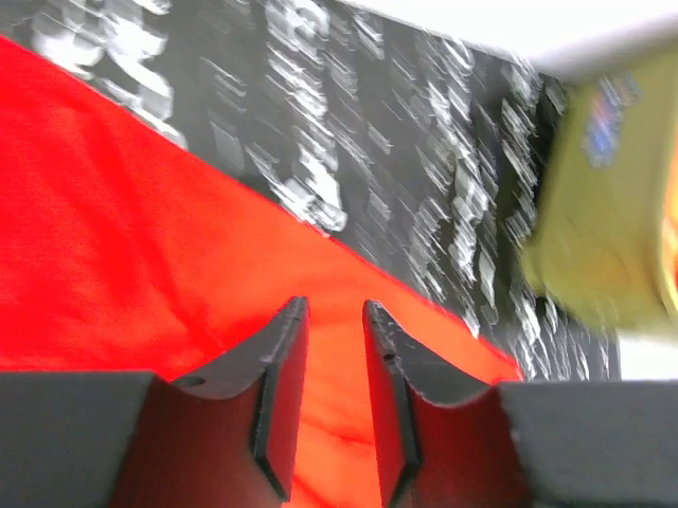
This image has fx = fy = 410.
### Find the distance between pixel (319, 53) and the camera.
368 millimeters

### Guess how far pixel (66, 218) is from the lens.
251 millimeters

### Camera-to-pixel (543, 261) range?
516 millimeters

